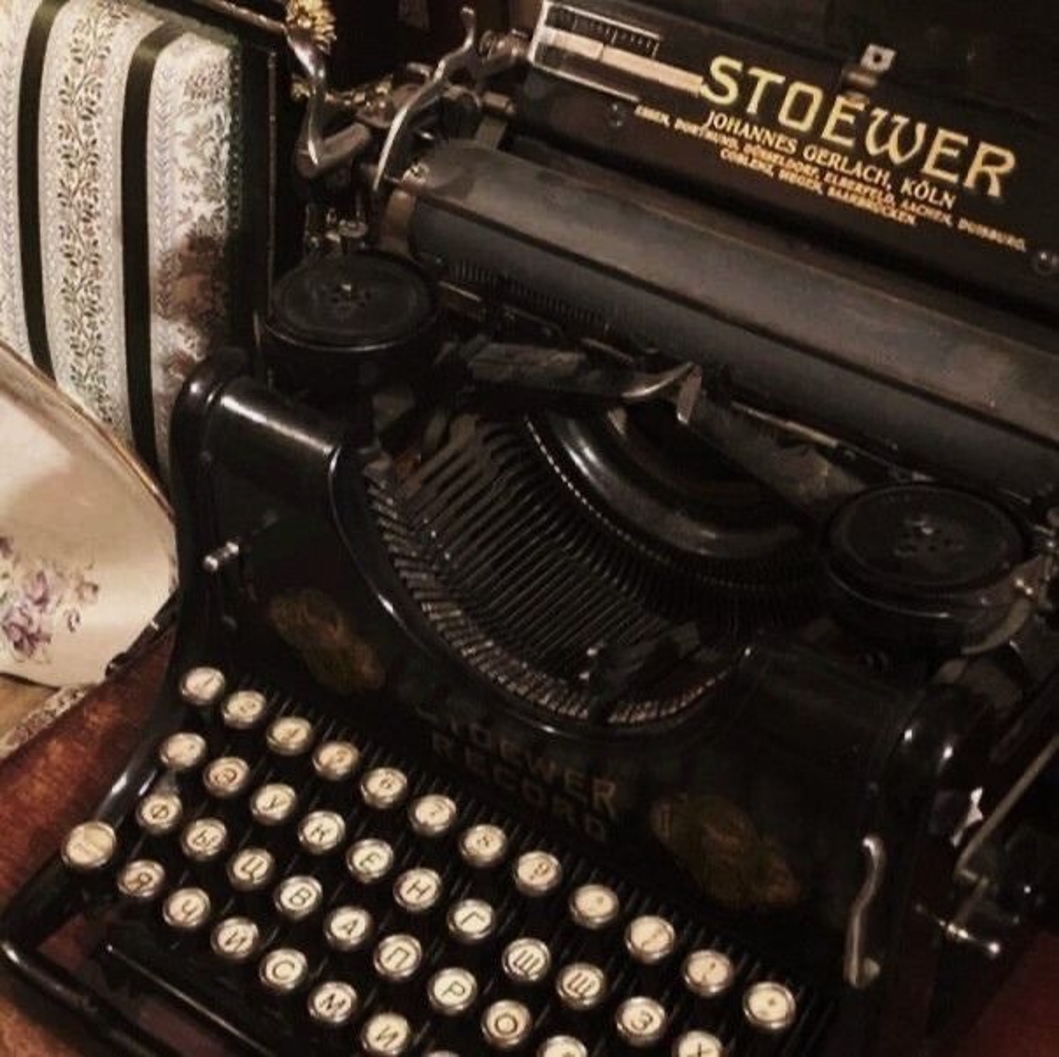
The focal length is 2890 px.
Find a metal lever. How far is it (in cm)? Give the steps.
Pixel: (442, 81)
Edge pixels: (372, 190), (505, 34)
Span in pixels = sqrt((505 - 372)^2 + (190 - 34)^2) = 205 px
Real span: about 6.8 cm
Depth = focal length * real span / span in pixels = 2890 * 6.8 / 205 = 95.9 cm
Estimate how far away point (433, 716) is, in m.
0.897
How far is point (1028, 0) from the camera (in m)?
0.888
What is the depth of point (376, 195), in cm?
95.2
